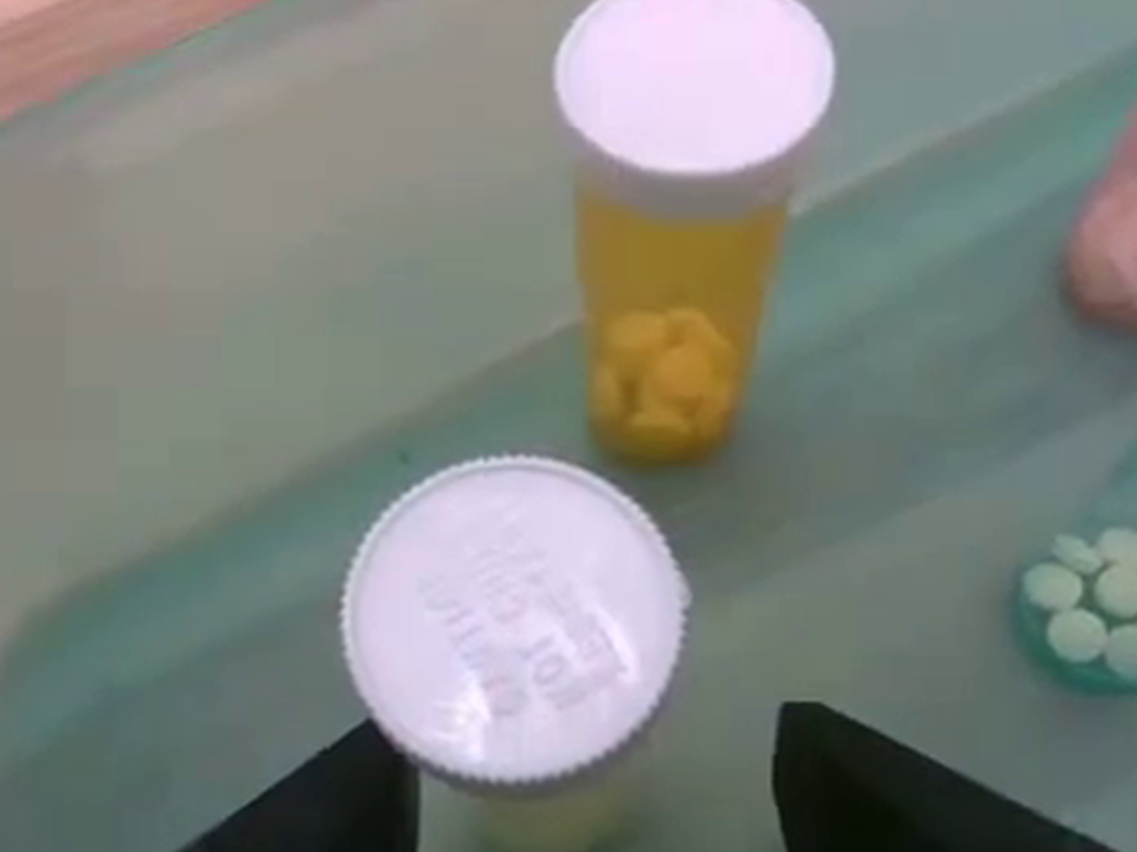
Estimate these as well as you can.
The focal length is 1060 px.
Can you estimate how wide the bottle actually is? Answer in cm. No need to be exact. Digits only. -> 3
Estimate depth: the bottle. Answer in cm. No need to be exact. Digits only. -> 9
